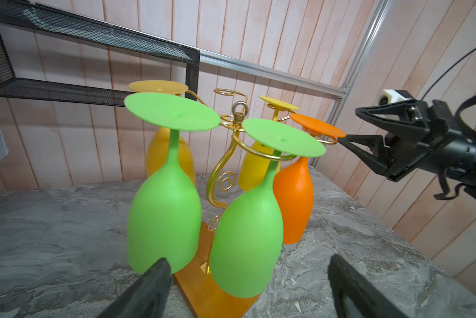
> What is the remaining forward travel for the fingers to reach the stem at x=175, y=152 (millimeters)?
97
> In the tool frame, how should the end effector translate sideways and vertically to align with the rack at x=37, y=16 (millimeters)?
left by 304, up by 148
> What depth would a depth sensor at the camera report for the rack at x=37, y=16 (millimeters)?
256
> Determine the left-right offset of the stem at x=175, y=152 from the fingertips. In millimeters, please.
left by 72
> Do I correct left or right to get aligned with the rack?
left
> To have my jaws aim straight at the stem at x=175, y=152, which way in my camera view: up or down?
up
